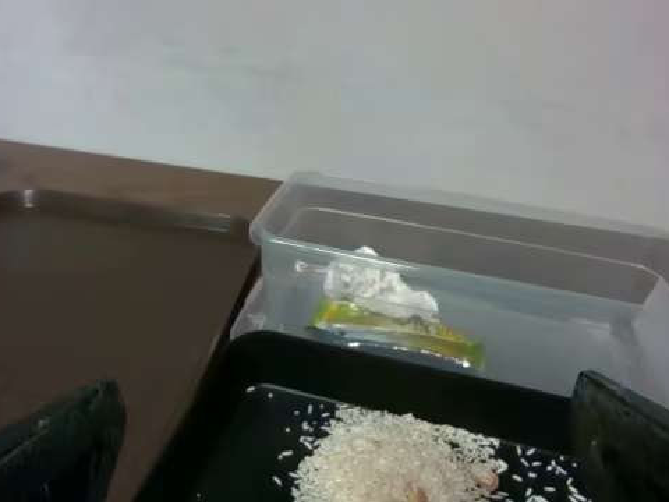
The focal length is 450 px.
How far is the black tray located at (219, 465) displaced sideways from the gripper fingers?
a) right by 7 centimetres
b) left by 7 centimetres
b
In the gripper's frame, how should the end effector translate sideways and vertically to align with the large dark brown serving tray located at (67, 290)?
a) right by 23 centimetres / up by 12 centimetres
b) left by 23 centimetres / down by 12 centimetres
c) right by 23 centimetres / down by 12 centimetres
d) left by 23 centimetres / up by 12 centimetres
b
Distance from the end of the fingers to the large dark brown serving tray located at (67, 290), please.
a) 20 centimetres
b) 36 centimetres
b
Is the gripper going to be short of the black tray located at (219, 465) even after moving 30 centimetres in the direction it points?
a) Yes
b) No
b
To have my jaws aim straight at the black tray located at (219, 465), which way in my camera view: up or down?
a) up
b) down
b
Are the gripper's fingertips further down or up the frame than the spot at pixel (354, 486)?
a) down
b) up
b
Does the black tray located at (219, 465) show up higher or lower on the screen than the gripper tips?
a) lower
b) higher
a
